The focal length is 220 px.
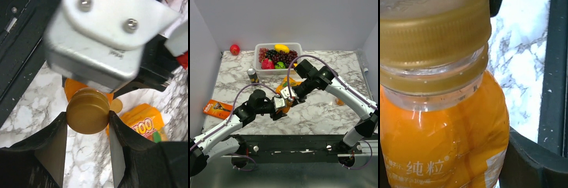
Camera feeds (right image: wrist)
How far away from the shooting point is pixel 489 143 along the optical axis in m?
0.086

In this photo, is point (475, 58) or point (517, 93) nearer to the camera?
point (475, 58)

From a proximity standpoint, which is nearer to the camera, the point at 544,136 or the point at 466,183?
the point at 466,183

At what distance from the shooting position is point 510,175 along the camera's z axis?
0.099 metres

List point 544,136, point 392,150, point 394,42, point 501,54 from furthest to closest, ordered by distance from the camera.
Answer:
point 501,54 → point 544,136 → point 392,150 → point 394,42

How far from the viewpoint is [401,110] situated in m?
0.070

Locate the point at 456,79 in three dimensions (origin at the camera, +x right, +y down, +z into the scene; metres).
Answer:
(-0.005, -0.004, 0.065)

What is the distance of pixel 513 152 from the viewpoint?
94mm

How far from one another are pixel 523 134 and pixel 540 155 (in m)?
0.220

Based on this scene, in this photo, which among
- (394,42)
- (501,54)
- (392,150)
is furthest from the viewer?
(501,54)

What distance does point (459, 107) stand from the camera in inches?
2.83

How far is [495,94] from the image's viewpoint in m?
0.087

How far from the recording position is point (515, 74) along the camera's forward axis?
324mm

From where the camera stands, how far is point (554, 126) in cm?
30.5

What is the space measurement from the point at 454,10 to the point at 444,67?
0.016 meters

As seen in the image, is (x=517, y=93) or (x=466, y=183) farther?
(x=517, y=93)

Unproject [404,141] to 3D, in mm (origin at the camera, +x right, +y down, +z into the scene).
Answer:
(-24, 16, 71)

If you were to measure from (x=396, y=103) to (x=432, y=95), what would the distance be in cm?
1.5

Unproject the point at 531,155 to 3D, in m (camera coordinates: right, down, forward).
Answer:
(0.022, 0.024, 0.084)

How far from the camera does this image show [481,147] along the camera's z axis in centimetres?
8.4

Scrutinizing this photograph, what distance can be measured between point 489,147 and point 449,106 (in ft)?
0.092

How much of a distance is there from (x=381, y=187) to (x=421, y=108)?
0.184 feet

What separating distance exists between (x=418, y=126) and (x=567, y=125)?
0.279 m
